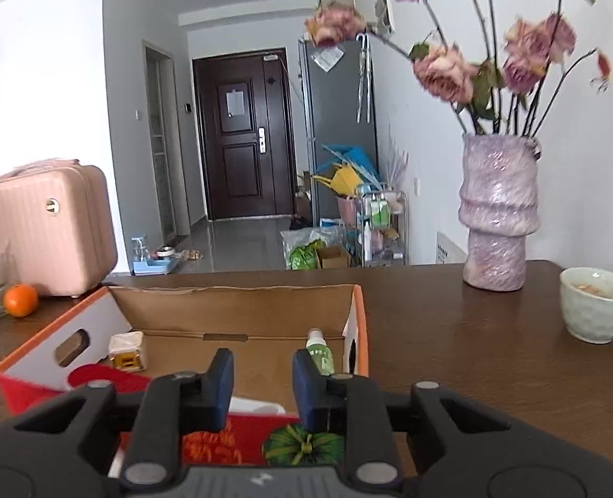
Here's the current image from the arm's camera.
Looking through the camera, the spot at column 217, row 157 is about 4.8 m away.
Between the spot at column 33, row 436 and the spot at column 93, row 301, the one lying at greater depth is the spot at column 93, row 301.
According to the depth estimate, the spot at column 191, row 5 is 3.8 m from the camera.
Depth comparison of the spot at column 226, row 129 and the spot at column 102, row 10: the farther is the spot at column 226, row 129.
